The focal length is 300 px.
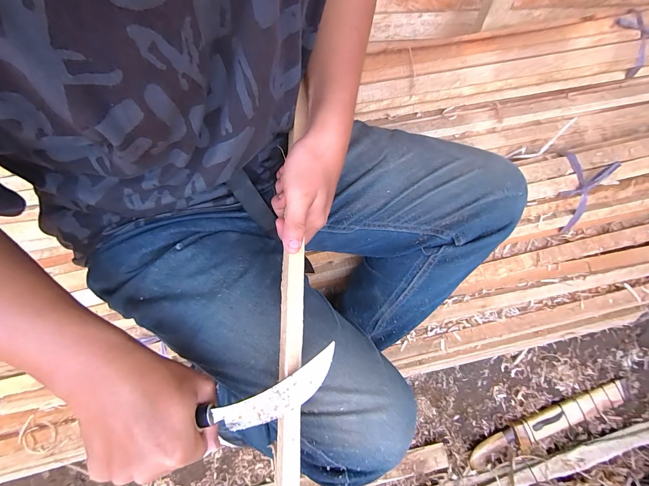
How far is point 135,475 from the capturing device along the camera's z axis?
207 mm

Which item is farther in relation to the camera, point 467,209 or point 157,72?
point 467,209

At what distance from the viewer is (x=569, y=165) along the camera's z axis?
0.54 meters

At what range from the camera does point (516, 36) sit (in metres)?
0.60

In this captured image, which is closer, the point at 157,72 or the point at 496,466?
the point at 157,72

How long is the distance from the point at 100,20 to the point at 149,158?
0.09 metres

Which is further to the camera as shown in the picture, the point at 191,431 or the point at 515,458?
the point at 515,458

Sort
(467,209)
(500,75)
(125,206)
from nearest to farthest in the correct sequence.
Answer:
(125,206) < (467,209) < (500,75)

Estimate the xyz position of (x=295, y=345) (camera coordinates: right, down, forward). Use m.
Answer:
(-0.024, 0.087, 0.255)

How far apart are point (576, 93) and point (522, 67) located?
0.14 m

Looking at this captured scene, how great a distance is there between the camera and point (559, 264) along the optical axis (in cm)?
61.5

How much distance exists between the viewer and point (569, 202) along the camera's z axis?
53.4 centimetres

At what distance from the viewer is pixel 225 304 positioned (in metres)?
0.29

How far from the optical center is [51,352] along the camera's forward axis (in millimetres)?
212

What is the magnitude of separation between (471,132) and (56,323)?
708 millimetres

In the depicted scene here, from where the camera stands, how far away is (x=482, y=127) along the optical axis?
0.62 metres

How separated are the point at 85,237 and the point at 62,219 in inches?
1.17

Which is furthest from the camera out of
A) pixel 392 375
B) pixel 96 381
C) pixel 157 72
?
pixel 392 375

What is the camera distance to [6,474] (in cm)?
63.4

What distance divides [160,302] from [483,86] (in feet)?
2.26

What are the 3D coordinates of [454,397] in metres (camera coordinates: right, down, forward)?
(0.343, 0.409, 0.800)

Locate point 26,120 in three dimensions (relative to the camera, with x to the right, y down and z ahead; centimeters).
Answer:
(-17.2, -7.1, 17.5)

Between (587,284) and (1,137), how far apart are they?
0.87 m
